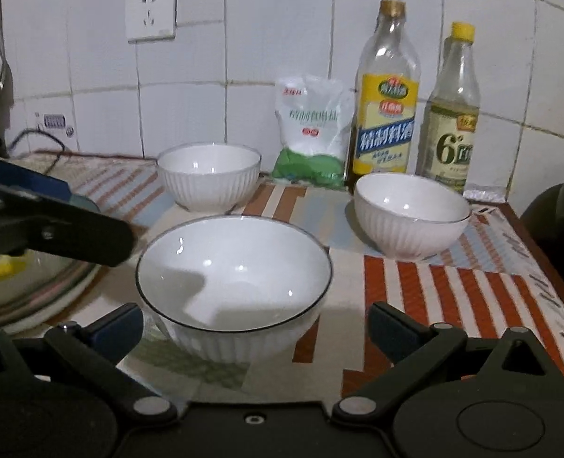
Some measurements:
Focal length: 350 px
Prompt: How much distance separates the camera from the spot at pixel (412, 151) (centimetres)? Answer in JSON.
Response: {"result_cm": 46}

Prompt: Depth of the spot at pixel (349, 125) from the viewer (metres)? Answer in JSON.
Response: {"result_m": 0.44}

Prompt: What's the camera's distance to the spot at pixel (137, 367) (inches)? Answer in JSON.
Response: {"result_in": 8}

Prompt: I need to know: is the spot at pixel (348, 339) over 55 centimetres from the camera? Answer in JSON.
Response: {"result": false}

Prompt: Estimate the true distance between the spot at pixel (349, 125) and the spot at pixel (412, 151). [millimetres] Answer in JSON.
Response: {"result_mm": 102}

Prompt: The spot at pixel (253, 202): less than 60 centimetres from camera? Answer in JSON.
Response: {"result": true}

